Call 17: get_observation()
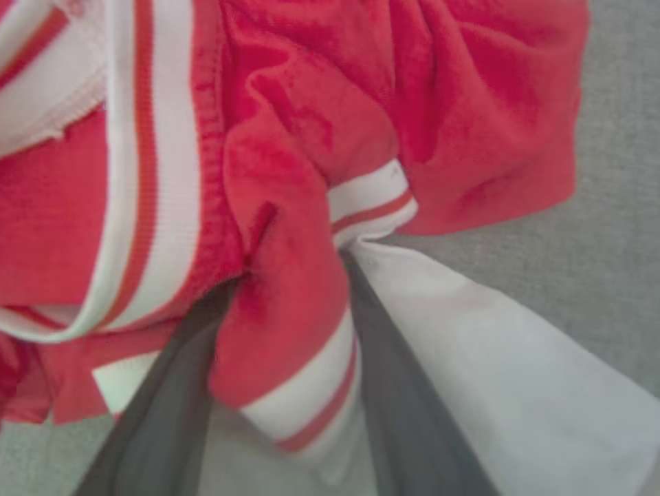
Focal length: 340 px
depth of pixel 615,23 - 10 cm
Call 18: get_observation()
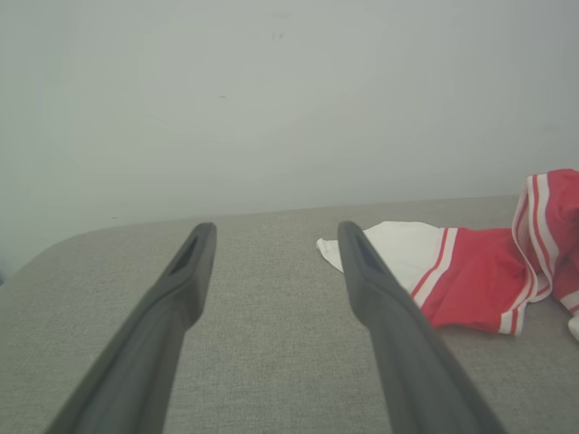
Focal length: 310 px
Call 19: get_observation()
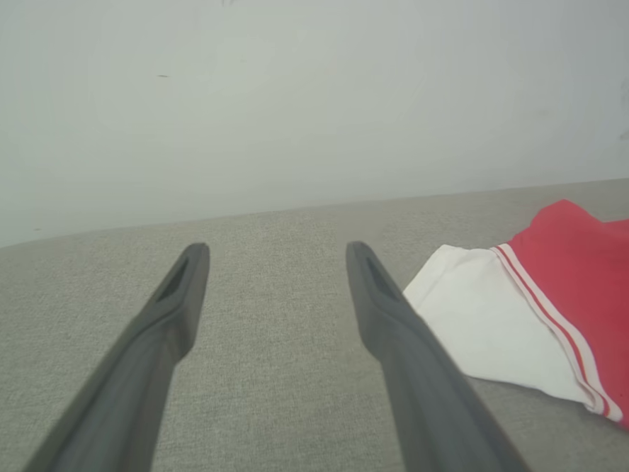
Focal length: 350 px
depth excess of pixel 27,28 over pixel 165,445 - 23 cm
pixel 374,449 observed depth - 19 cm
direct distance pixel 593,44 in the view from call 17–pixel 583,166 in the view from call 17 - 4 cm
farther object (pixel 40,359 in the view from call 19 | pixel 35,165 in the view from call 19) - Pixel 35,165 in the view from call 19
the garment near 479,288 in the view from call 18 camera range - 26 cm
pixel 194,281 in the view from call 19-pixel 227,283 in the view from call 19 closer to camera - Pixel 194,281 in the view from call 19
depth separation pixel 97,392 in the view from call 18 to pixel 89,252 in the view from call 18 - 36 cm
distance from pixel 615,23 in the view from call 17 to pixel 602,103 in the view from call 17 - 3 cm
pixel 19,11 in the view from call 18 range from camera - 47 cm
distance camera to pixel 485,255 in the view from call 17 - 10 cm
